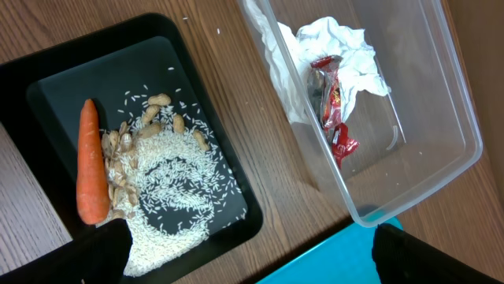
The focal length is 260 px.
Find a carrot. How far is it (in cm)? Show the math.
Position in the image: (93, 201)
Edges: (83, 105), (95, 223)
Size in pixels = √((95 - 83)² + (223 - 105)²) = 119 px
Physical size ≈ 12.8 cm
Distance from the camera = focal length × physical size / size in pixels = 260 × 12.8 / 119 = 28.0 cm
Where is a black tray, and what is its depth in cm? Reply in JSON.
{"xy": [44, 140], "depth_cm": 27.6}
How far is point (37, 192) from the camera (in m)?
0.282
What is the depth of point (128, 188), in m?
0.294
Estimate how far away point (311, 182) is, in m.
0.361
